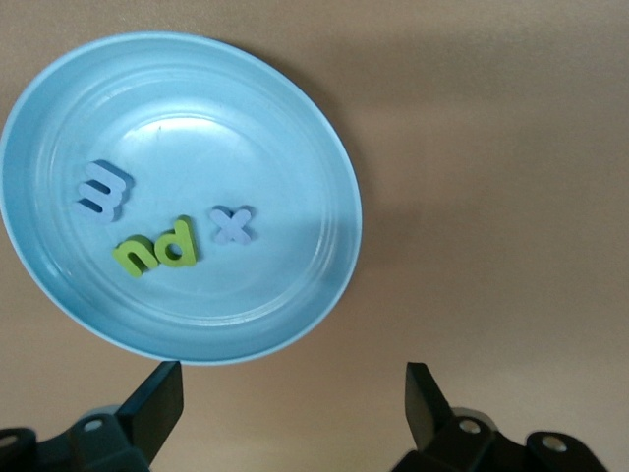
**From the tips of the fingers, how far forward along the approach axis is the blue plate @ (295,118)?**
1.9 in.

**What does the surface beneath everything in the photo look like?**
A plain tan or brown surface

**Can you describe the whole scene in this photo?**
A round light blue plate rests on a plain tan surface, holding a few small letter shapes in green and bluish-purple. The black fingers of a gripper reach in from the bottom edge. The right side of the surface is empty apart from soft shadows.

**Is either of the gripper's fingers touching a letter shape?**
No, neither finger is touching a letter shape.

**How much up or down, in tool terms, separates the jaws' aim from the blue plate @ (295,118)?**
Up: 4.8 in.

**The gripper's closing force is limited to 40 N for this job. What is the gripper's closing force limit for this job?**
40 N

